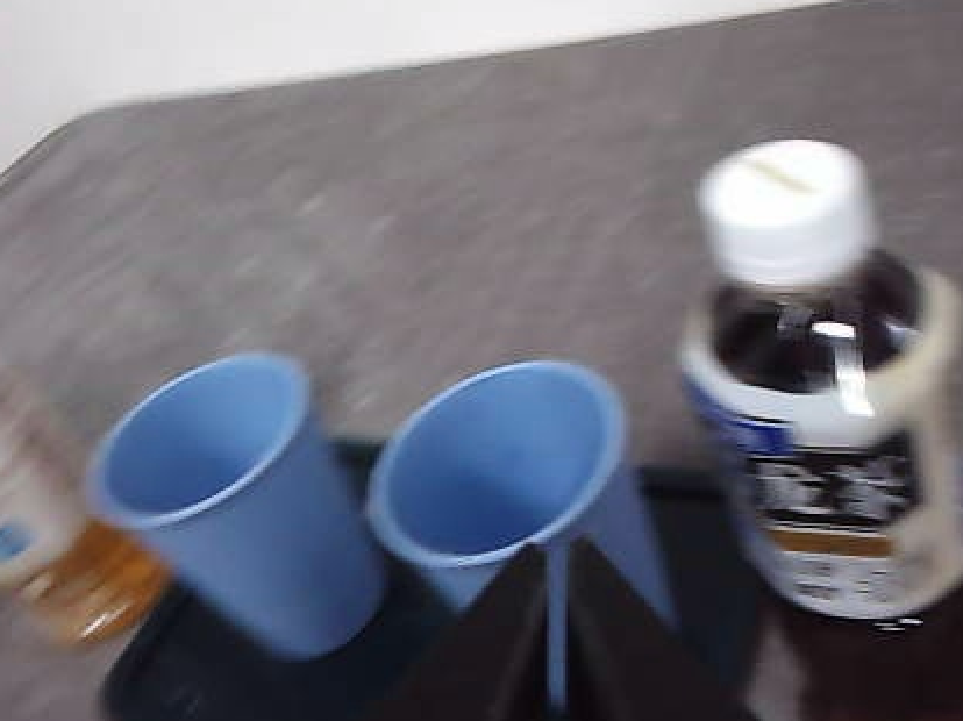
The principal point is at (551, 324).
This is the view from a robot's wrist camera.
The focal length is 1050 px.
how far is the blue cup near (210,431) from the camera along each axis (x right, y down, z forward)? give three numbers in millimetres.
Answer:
(-139, 44, 430)
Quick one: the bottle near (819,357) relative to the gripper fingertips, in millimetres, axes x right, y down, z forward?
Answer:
(55, -23, 94)
